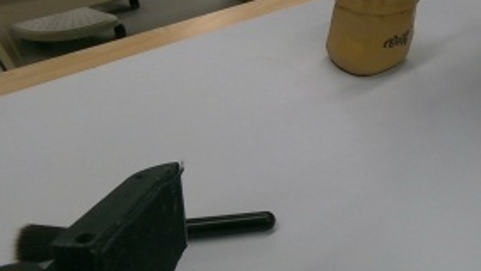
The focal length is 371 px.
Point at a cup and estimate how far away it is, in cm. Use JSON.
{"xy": [375, 21], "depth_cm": 31.9}
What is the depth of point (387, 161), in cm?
27.3
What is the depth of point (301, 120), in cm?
30.9
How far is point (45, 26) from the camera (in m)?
1.584
